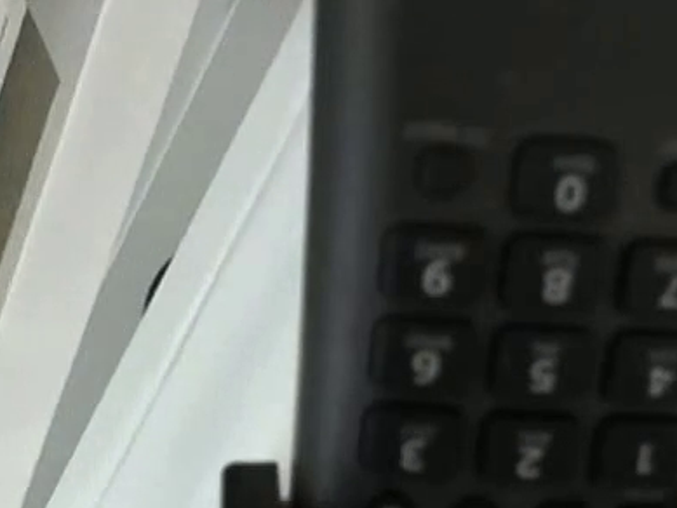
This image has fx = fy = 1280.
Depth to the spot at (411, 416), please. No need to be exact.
~14 cm
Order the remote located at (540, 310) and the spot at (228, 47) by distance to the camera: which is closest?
the remote located at (540, 310)
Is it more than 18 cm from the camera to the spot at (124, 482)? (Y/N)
Y
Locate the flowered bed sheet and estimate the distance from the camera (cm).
I don't see any flowered bed sheet in this image.
